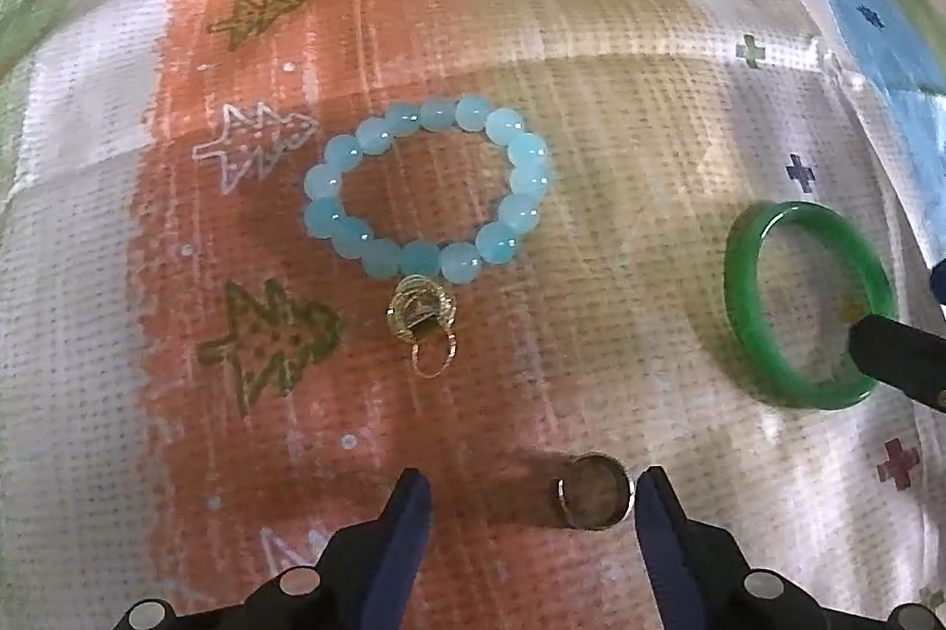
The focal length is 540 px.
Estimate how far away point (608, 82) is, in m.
0.17
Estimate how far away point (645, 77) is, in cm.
17.4
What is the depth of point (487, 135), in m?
0.16
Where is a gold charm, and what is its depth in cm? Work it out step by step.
Location: (424, 306)
Opposite edges: (389, 326), (452, 326)
Size in the image = 452 − 389 = 63 px
Actual size ≈ 1.7 cm
Distance from the camera = focal length × actual size / size in the image = 540 × 1.7 / 63 = 14.6 cm
